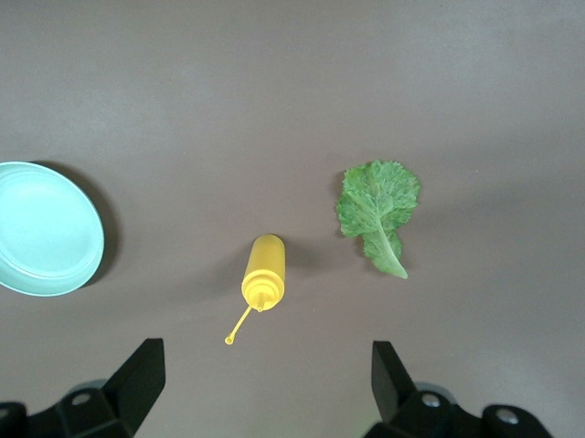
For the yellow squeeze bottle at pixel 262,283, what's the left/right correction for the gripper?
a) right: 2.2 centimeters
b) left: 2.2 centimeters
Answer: b
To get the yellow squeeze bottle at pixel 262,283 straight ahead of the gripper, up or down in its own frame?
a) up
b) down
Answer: b
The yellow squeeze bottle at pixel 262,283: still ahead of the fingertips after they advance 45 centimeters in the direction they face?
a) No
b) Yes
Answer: a
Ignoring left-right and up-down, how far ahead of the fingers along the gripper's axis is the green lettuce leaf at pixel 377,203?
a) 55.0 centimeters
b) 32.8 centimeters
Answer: b
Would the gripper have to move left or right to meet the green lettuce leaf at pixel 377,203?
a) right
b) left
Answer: a
